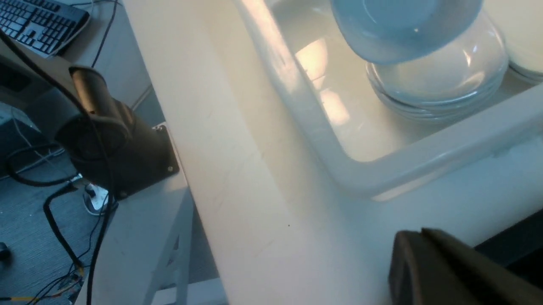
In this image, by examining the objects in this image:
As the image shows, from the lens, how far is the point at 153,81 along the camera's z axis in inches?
22.75

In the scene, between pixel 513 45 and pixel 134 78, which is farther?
pixel 134 78

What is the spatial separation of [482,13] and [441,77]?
0.245ft

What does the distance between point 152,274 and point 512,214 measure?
0.399 metres

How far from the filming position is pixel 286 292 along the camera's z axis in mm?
401

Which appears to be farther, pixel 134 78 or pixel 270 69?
pixel 134 78

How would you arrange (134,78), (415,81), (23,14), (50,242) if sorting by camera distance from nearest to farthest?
(415,81) → (134,78) → (23,14) → (50,242)

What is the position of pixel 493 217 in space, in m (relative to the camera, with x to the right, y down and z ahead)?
(0.209, 0.057, 0.379)

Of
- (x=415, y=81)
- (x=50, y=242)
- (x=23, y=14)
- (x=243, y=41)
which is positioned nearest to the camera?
(x=415, y=81)

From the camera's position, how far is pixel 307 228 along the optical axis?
42.3 centimetres

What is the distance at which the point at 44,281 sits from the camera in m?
1.296

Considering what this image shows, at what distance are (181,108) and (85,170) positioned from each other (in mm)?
163

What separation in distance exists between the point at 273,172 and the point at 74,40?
62.4 cm

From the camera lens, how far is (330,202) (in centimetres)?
42.8

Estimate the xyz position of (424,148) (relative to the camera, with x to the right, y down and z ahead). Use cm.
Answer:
(10.5, -0.8, 28.1)

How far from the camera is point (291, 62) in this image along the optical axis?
0.344 meters

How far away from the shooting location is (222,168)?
19.05 inches

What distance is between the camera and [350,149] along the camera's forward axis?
0.447m

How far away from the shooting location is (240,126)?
19.79 inches

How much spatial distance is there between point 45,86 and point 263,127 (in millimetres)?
239

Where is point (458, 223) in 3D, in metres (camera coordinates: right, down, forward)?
(0.178, 0.064, 0.385)

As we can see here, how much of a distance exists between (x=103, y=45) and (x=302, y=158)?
55.7 centimetres

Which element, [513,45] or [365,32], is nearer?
[365,32]
